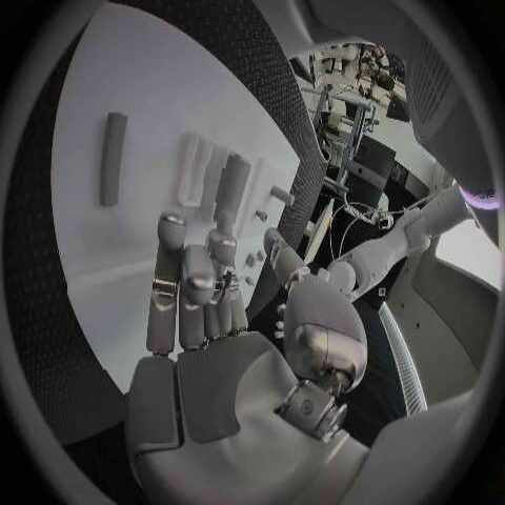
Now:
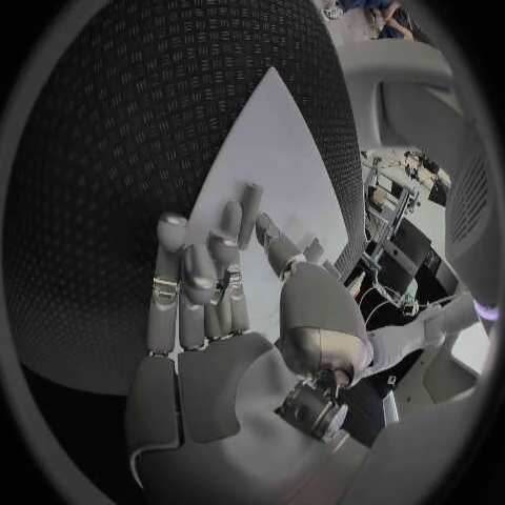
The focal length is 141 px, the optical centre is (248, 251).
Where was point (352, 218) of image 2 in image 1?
[297, 131]
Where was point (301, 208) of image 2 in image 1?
[198, 123]
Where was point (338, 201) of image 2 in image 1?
[264, 108]
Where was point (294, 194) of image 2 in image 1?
[176, 107]
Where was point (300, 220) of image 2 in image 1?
[203, 139]
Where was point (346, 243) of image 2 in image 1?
[298, 164]
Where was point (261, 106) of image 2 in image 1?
out of view
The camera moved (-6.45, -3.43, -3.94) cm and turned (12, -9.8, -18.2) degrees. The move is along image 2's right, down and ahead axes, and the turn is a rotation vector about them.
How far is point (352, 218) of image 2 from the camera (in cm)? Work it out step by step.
Same point in image 1: (297, 131)
Lens distortion: too large to triangulate
Depth ≈ 28.8 cm
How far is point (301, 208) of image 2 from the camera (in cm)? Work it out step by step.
Same point in image 1: (198, 123)
Lens distortion: too large to triangulate
Depth ≈ 16.5 cm
